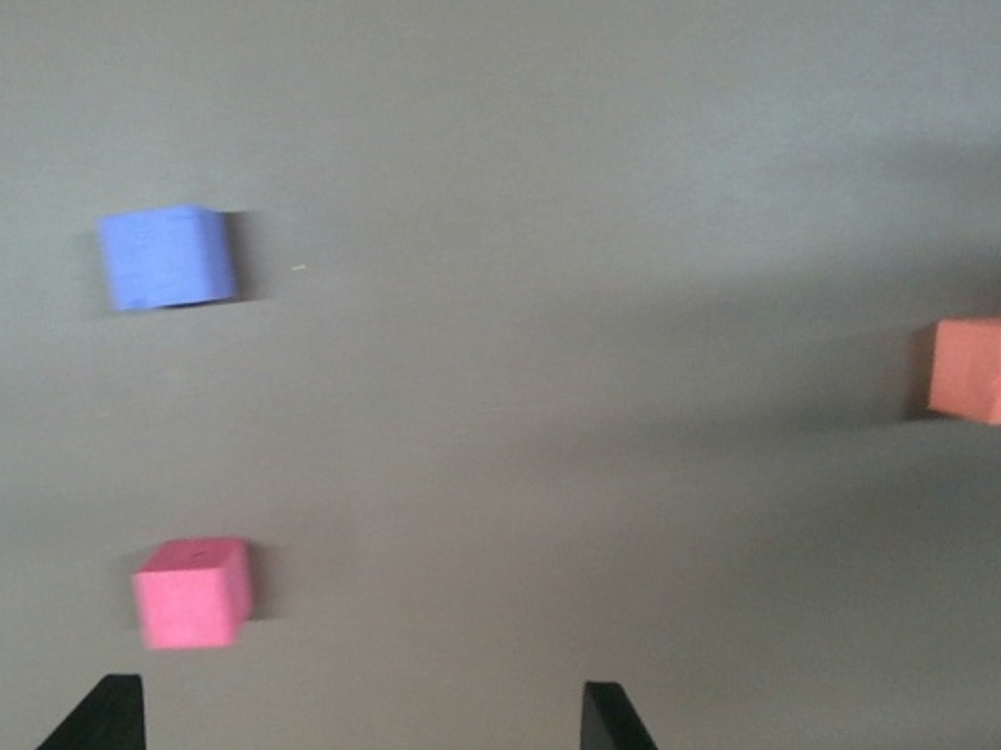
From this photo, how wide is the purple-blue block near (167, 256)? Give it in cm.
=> 8
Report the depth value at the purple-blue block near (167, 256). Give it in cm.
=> 46
